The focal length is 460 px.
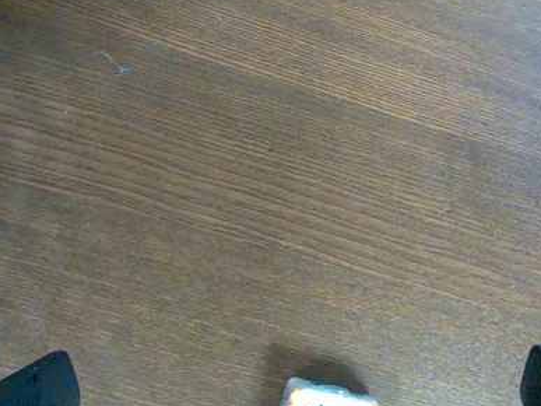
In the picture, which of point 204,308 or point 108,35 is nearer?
point 204,308

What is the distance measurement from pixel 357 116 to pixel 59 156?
185mm

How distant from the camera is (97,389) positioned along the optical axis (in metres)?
0.26

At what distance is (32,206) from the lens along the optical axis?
27.6 centimetres

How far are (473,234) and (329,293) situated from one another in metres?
0.10

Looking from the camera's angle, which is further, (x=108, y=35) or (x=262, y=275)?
(x=108, y=35)

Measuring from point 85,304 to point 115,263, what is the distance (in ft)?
0.09

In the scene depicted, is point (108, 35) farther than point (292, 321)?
Yes

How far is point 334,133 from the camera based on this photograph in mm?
291

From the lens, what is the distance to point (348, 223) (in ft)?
0.92

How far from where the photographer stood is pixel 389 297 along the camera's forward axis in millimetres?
274

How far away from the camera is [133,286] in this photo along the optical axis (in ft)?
0.89

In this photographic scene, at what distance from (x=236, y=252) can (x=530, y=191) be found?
19.7 cm

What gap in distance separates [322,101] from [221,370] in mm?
177

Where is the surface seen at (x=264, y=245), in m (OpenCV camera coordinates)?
(-0.003, 0.026, 0.277)

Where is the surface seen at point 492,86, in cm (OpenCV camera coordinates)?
(15.2, -8.0, 30.0)

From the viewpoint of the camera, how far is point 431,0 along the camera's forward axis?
31.0cm

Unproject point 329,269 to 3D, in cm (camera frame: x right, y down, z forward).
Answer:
(3.6, 4.1, 27.6)

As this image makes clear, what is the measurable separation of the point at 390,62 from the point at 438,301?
159 mm

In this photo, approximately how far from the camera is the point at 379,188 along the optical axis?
11.24 inches

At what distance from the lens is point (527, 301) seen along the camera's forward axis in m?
0.28
